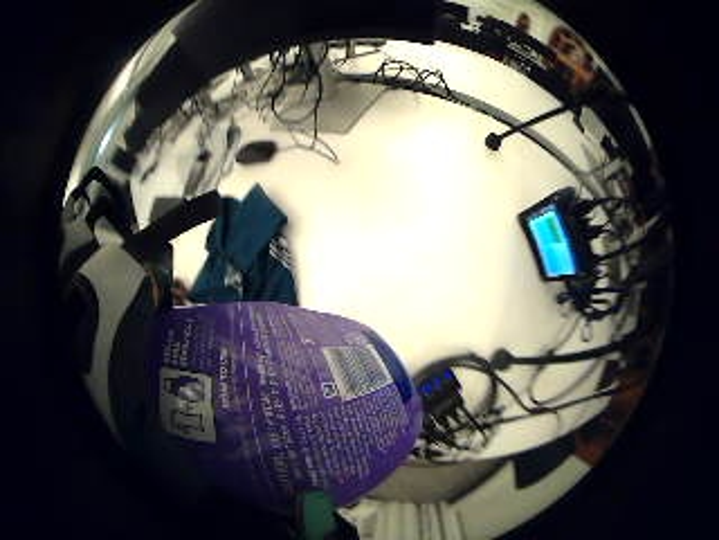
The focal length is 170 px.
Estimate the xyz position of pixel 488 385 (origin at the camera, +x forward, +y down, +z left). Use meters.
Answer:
(0.192, 0.206, -0.202)

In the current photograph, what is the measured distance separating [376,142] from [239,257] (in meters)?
0.33

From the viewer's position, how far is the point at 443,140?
273 mm

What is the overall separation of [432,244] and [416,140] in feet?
0.69

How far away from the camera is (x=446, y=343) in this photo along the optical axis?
0.715ft

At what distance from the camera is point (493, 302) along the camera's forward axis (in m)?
0.22

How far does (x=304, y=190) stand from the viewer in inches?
11.23

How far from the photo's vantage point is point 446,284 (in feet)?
0.76

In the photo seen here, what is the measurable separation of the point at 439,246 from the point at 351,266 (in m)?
0.14

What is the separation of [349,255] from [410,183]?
0.516 feet

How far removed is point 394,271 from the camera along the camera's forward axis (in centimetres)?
24.4

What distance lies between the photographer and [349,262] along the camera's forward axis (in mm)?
254

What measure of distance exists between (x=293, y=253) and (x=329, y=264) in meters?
0.07

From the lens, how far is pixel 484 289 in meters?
0.22

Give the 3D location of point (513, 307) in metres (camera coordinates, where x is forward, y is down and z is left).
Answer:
(0.211, 0.076, -0.240)

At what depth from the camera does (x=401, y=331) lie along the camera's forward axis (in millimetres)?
229

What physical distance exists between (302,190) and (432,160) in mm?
244

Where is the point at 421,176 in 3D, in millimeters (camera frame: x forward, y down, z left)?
(265, -143, -97)
